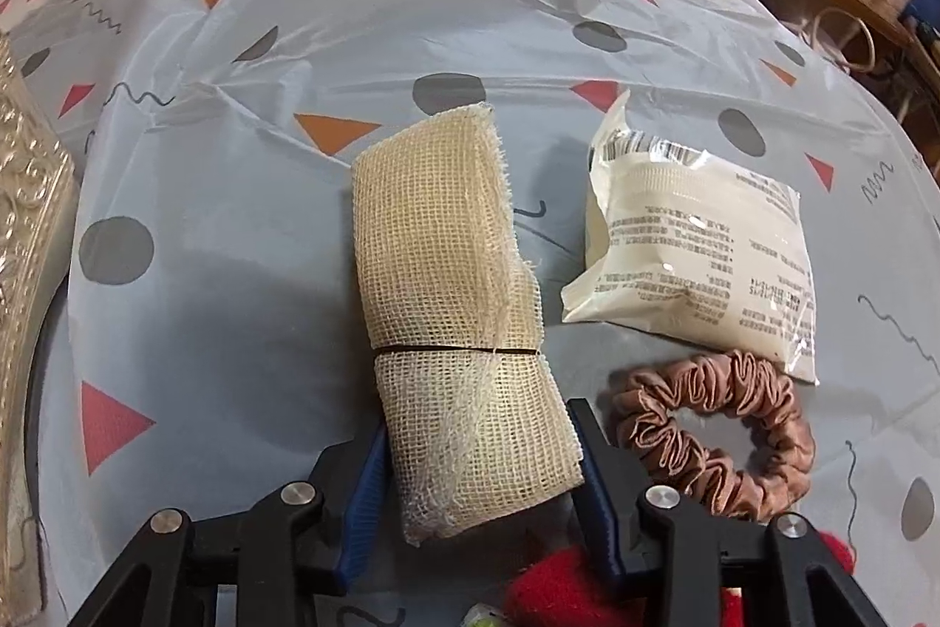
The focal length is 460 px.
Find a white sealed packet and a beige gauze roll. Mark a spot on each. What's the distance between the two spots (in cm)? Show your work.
White sealed packet: pixel (697, 252), depth ≈ 12.3 cm
Beige gauze roll: pixel (445, 252), depth ≈ 10.6 cm
Offset across the image ≈ 7.2 cm
Depth offset = 12.3 − 10.6 = 1.7 cm
Total distance = √(offset across the image² + depth offset²) = √(7.2² + 1.7²) = 7.4 cm
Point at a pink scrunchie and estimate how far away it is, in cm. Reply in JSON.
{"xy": [712, 422], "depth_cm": 13.0}
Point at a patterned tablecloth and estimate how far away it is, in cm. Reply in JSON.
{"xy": [231, 289], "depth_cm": 13.0}
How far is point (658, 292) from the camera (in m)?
0.123
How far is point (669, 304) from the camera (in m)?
0.126
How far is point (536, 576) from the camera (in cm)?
8.0
